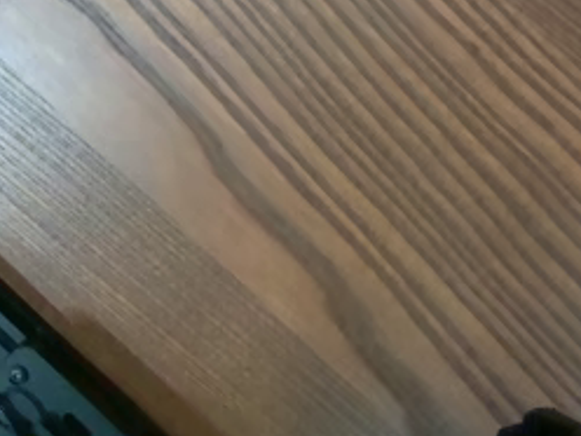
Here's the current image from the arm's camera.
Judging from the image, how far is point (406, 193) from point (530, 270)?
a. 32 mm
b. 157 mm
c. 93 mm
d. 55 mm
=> d
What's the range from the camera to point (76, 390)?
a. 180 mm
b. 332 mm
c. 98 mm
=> b
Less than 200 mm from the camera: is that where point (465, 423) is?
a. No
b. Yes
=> a
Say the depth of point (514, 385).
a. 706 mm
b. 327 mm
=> b
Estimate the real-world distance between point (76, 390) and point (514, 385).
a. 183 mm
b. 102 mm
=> a
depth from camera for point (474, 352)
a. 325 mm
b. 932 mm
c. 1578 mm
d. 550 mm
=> a
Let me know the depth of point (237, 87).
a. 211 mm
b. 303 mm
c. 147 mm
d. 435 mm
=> b
